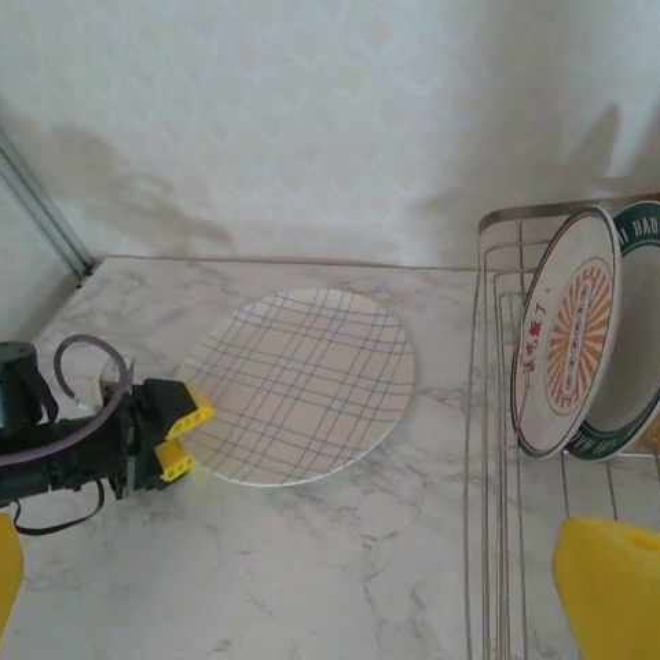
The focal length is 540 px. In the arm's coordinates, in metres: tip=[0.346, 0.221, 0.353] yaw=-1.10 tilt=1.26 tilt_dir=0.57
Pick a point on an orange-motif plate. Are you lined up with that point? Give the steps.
Orange-motif plate: at (565, 330)
Spot straight below the gripper: below the image
Error right in the image ~ 0.139 m
Error up in the image ~ 0.249 m
Image right, in the arm's axes = (cos(yaw), sin(yaw)) = (cos(-1.10), sin(-1.10)) = (0.454, -0.891)
Image up, in the arm's axes = (-sin(yaw), cos(yaw)) = (0.891, 0.454)
Move = error right * image right + error up * image up = 0.139 * (0.454, -0.891) + 0.249 * (0.891, 0.454) = (0.285, -0.011) m
Target = tip + move = (0.346, 0.221) + (0.285, -0.011) = (0.631, 0.210) m
Length of the move = sqrt(0.285**2 + (-0.011)**2) = 0.285 m
Lined up (within 0.02 m)? 0.285 >= 0.02, so no
